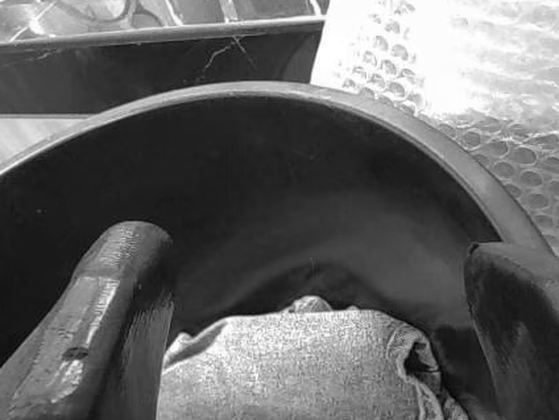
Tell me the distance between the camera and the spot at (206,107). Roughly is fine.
22 cm.

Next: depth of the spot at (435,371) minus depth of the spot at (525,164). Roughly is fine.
The gap is 6 cm.

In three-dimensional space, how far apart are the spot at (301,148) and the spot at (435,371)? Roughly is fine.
roughly 13 cm

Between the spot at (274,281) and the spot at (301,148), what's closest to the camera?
The spot at (301,148) sits closer.

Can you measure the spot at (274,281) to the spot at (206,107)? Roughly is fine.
They're about 12 cm apart.

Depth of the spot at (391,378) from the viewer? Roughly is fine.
About 27 cm.

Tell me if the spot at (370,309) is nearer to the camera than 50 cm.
yes

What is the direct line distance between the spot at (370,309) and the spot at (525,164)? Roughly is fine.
The distance is about 12 cm.

